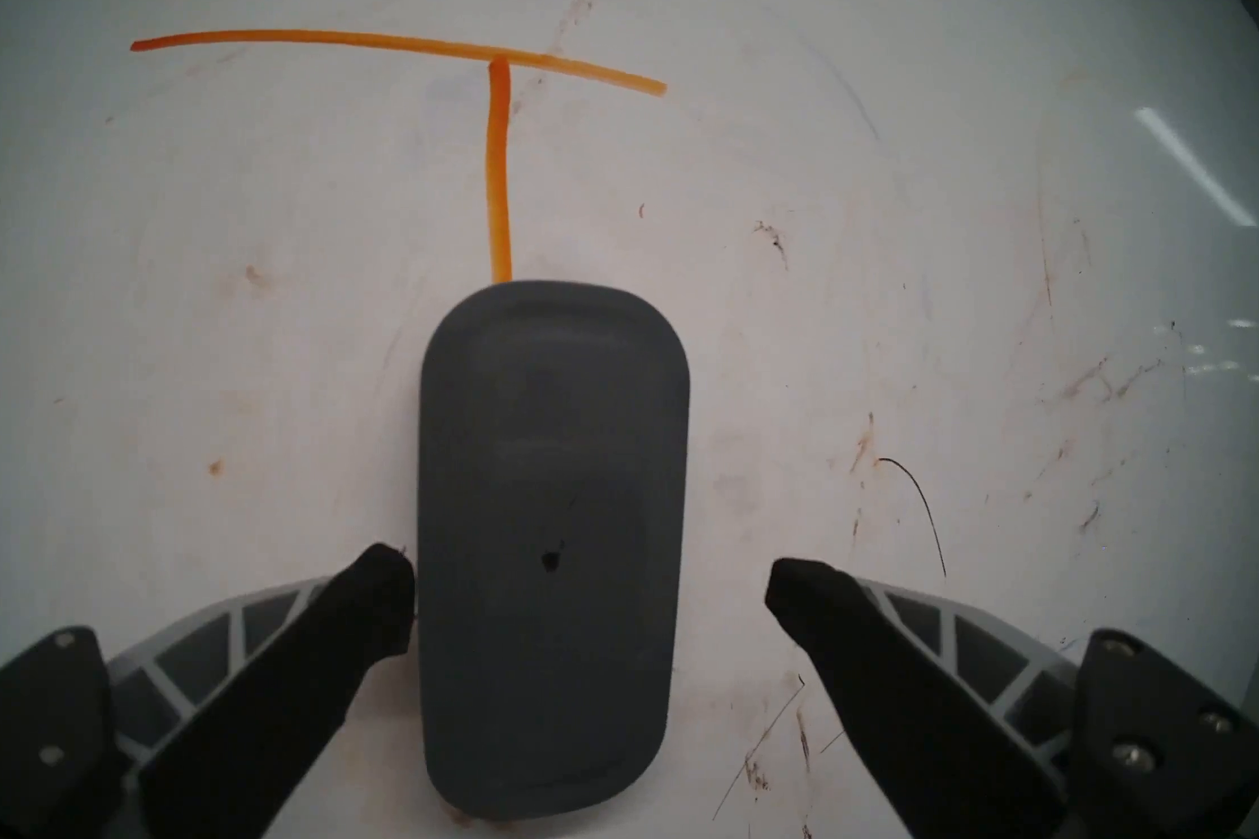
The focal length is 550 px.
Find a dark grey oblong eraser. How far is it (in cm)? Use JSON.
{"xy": [556, 385], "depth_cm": 10.9}
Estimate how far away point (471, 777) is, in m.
0.12
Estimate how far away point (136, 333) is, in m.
0.10
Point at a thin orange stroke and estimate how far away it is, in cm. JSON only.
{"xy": [500, 86], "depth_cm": 12.2}
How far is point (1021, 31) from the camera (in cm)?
17.4
